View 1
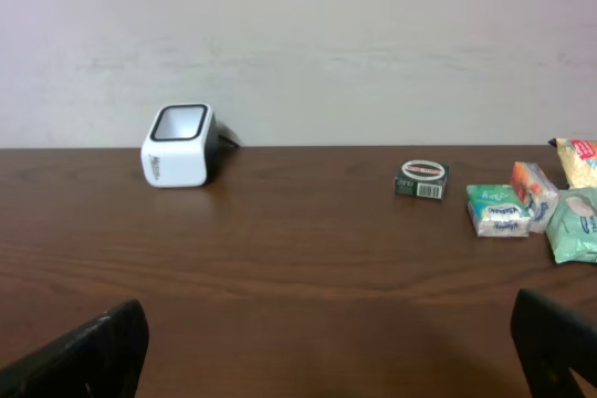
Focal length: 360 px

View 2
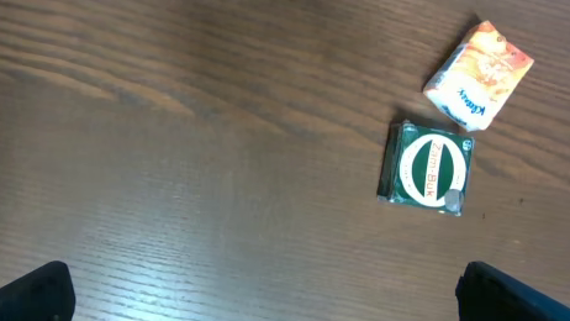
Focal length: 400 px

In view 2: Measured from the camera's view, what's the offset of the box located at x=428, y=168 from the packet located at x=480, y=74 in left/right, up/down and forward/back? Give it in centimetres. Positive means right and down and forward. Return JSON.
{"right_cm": -4.4, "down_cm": 7.4, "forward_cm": -0.6}
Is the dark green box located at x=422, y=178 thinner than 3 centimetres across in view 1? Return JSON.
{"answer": false}
